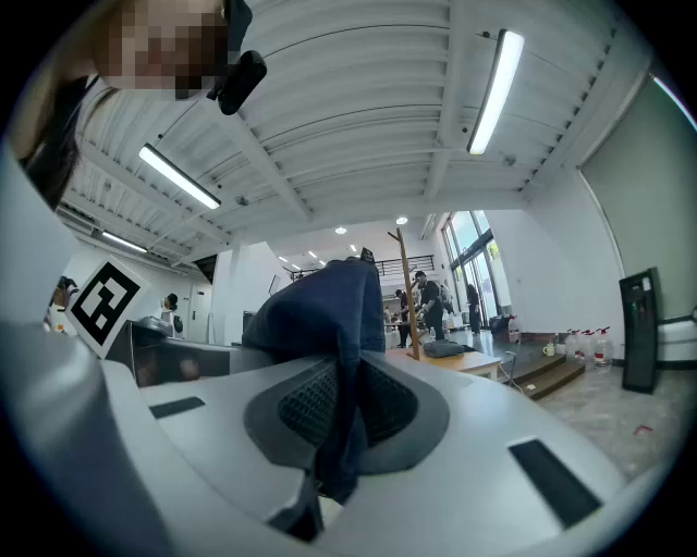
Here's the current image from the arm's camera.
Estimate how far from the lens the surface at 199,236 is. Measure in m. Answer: Around 2.877 meters.
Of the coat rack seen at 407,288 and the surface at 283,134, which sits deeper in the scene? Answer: The surface at 283,134.
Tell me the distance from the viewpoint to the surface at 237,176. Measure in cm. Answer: 169.8 centimeters, roughly.
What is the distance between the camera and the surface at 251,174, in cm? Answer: Roughly 171.5 centimeters.
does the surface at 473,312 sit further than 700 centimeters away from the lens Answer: no
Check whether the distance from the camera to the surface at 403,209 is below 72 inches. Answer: no
